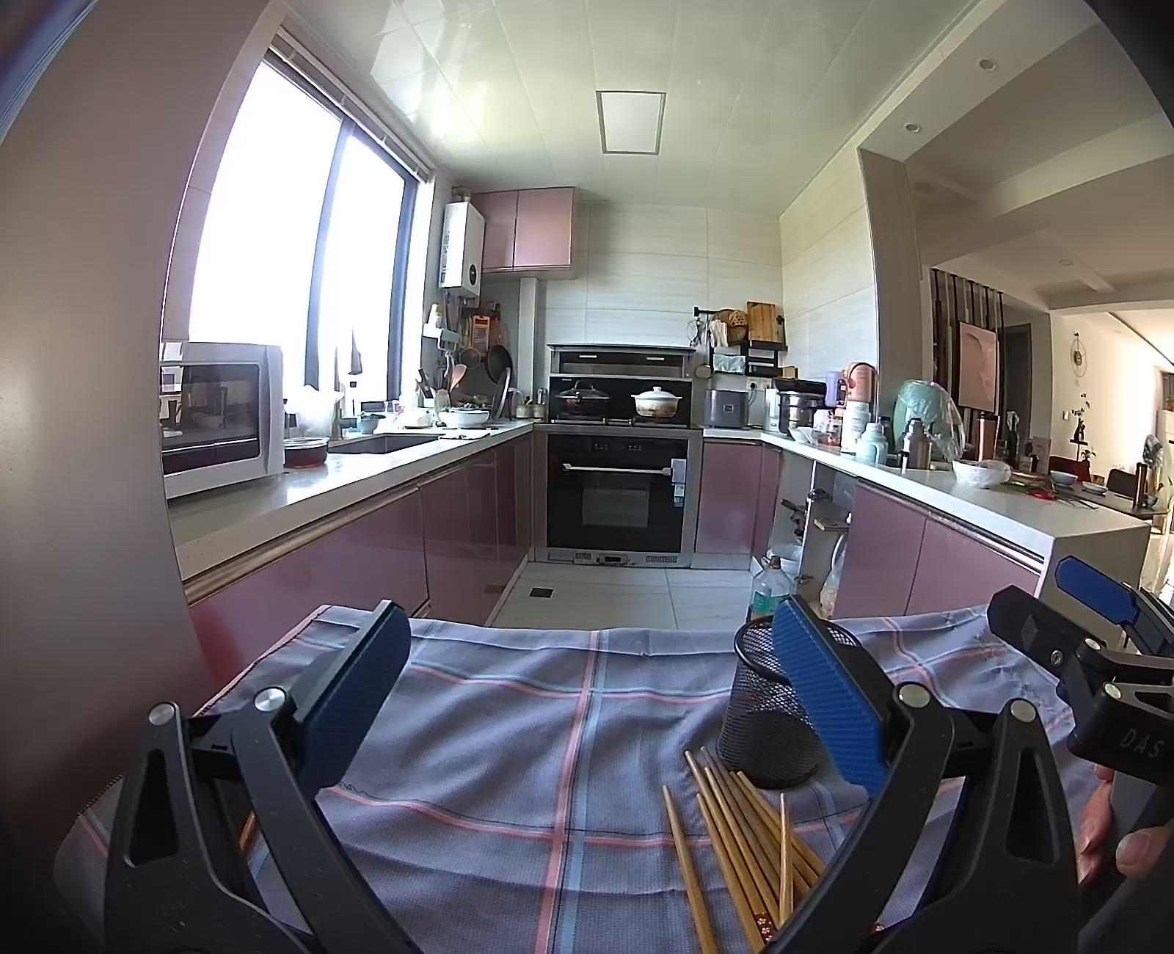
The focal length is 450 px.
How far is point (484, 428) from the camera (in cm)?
187.0
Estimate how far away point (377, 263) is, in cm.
190.8
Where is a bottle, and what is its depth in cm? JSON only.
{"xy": [772, 588], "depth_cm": 175.3}
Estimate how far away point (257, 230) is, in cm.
101.0
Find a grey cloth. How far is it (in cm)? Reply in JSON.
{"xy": [499, 809], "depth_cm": 21.8}
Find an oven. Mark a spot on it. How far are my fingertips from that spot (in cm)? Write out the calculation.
Where the fingertips would meet: at (590, 591), depth ≈ 13.1 cm
Oven: at (617, 501), depth ≈ 248.0 cm
Ahead = object depth − fingertip depth = 248.0 − 13.1 = 234.9 cm
Right of the fingertips ≈ 14.5 cm
Down from the fingertips ≈ 11.6 cm
Straight-line distance = √(ahead² + right² + down²) = √(234.9² + 14.5² + 11.6²) = 235.6 cm
